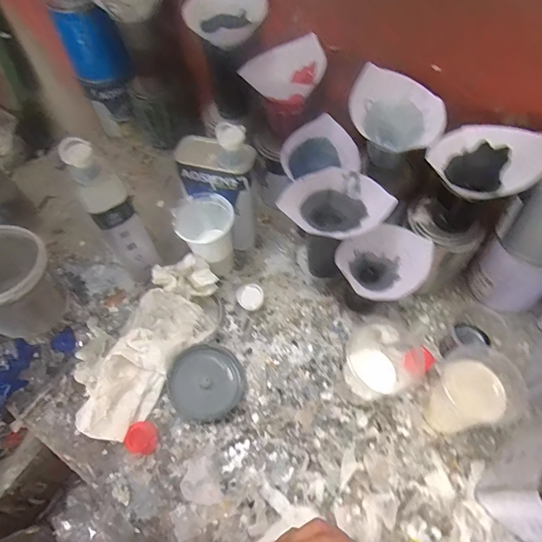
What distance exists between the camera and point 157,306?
60.7 cm

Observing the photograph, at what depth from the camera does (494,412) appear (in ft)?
1.50

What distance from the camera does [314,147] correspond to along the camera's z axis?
1.997ft

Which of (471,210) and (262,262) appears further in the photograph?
(262,262)

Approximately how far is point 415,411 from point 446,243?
23.2 cm

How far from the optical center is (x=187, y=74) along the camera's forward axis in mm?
701

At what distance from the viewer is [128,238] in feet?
1.91

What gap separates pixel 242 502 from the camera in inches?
19.30

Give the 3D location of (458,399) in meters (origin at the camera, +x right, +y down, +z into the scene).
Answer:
(0.225, 0.154, 0.475)

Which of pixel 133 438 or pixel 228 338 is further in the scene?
pixel 228 338

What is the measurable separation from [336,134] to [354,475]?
0.48 meters

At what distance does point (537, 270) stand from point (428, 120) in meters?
0.26

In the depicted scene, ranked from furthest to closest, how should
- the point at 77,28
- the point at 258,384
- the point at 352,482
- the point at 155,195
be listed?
the point at 155,195 > the point at 77,28 > the point at 258,384 > the point at 352,482

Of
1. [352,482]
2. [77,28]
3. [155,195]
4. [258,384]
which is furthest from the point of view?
[155,195]

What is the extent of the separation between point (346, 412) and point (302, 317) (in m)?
0.15

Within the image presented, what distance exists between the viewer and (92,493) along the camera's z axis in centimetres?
69.4

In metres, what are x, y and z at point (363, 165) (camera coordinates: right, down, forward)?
(0.140, -0.160, 0.601)

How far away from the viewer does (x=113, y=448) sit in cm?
53.9

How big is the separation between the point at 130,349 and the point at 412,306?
1.399 feet

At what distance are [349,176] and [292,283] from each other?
199mm

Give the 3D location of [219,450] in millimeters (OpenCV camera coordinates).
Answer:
(-67, 236, 521)

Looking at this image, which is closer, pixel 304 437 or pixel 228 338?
pixel 304 437

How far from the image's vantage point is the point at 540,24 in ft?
1.44
